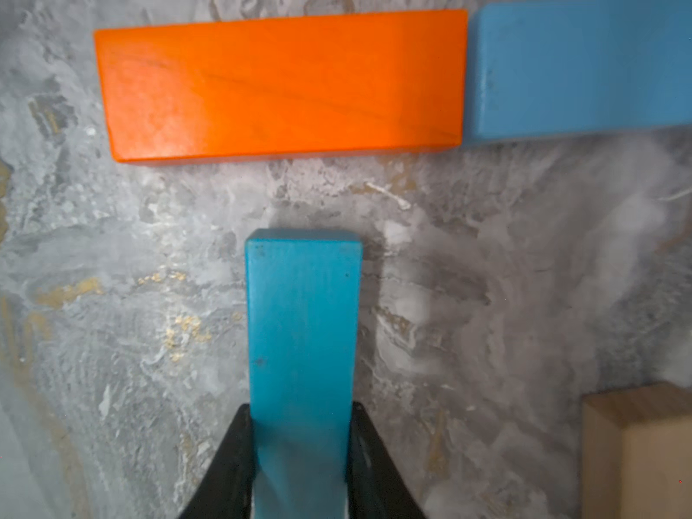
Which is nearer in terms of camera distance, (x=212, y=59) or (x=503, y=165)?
(x=212, y=59)

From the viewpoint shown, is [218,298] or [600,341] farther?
[600,341]

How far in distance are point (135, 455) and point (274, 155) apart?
112 mm

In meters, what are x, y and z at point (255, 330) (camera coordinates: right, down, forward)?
(-0.024, 0.017, 0.074)

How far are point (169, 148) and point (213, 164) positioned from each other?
0.052 ft

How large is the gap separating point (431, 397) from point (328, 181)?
3.07 inches

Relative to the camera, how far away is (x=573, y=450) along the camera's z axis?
0.393 ft

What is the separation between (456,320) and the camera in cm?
10.3

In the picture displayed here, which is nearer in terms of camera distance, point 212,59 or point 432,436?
point 212,59

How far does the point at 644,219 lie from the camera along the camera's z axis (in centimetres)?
10.4

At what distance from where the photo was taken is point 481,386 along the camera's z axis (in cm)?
10.9

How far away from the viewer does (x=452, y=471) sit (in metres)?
0.115

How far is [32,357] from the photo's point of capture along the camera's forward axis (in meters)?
0.084

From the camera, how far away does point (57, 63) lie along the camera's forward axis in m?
0.070

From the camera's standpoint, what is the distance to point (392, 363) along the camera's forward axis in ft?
0.338

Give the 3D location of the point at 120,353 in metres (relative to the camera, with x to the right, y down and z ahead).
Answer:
(-0.077, 0.030, 0.089)

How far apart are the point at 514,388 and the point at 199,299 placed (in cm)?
11.2
